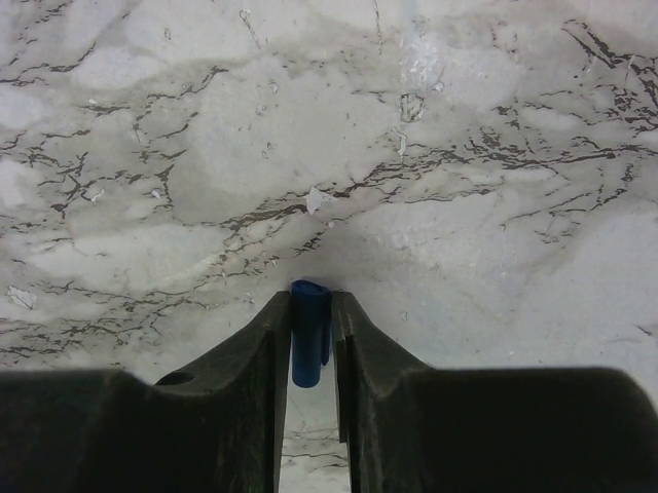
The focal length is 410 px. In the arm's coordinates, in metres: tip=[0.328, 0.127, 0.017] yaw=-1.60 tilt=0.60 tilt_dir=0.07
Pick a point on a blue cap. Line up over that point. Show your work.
Blue cap: pixel (309, 329)
Going straight down, the gripper lands at: (312, 298)
Gap right in the picture ~ 0.000 m
Gap up in the picture ~ -0.009 m
Picture right, in the arm's axes = (cos(yaw), sin(yaw)) = (cos(-1.60), sin(-1.60)) = (-0.029, -1.000)
Picture up, in the arm's axes = (-sin(yaw), cos(yaw)) = (1.000, -0.029)
Move = gap right * picture right + gap up * picture up = 0.000 * (-0.029, -1.000) + (-0.009) * (1.000, -0.029) = (-0.009, 0.000) m
Target = tip + move = (0.328, 0.127) + (-0.009, 0.000) = (0.319, 0.127) m
Distance to move = sqrt((-0.009)**2 + 0.000**2) = 0.009 m
Lined up to begin with (within 0.02 m)? 0.009 < 0.02, so yes
